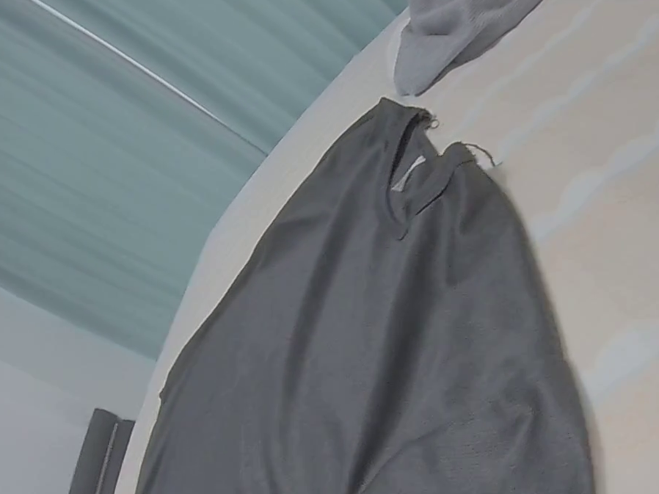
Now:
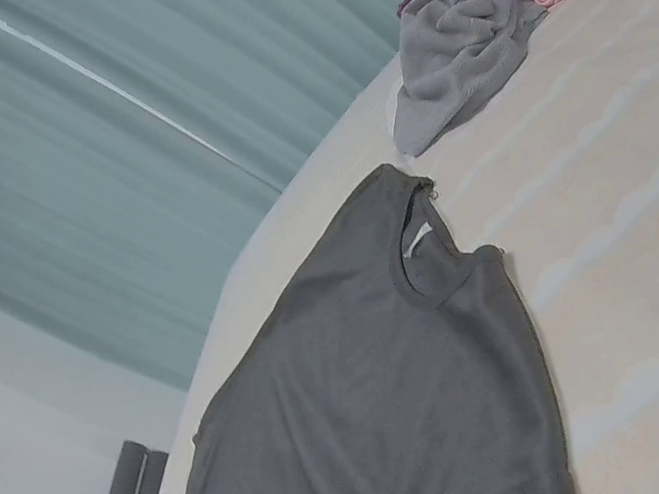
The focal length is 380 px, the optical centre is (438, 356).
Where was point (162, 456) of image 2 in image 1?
[130, 424]
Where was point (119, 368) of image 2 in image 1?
[95, 333]
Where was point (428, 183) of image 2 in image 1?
[426, 115]
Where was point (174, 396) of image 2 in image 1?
[146, 364]
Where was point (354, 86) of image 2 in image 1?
[353, 50]
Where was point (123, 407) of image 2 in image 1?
[95, 374]
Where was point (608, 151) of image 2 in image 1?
[641, 70]
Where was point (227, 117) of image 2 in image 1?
[218, 74]
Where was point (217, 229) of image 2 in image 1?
[201, 190]
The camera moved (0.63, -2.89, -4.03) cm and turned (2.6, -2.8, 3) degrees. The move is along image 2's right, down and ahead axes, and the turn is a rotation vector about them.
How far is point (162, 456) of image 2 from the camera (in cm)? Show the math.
Match in image 1: (130, 424)
Lens distortion: too large to triangulate
Estimated depth ≈ 206.7 cm
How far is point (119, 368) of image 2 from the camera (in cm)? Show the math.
Match in image 1: (95, 333)
Lens distortion: too large to triangulate
Estimated depth ≈ 209.5 cm
